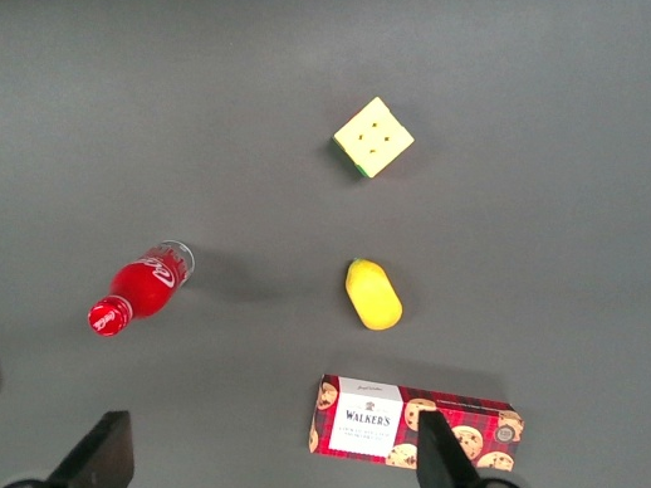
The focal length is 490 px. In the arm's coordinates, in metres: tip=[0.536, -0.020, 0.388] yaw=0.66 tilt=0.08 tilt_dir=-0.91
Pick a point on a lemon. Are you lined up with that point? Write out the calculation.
Lemon: at (372, 294)
Spot straight below the gripper: (292, 228)
Offset right in the image ≈ 0.084 m
Offset up in the image ≈ -0.065 m
Image right, in the arm's axes = (cos(yaw), sin(yaw)) = (cos(0.66), sin(0.66)) = (0.790, 0.613)
Image up, in the arm's axes = (-sin(yaw), cos(yaw)) = (-0.613, 0.790)
Move = offset right * image right + offset up * image up = 0.084 * (0.790, 0.613) + (-0.065) * (-0.613, 0.790) = (0.106, 0.000) m
New position = tip + move = (0.536, -0.020) + (0.106, 0.000) = (0.642, -0.020) m
Distance to move = sqrt(0.106^2 + 0.000^2) = 0.106 m
Lined up (within 0.02 m)? 0.106 >= 0.02, so no
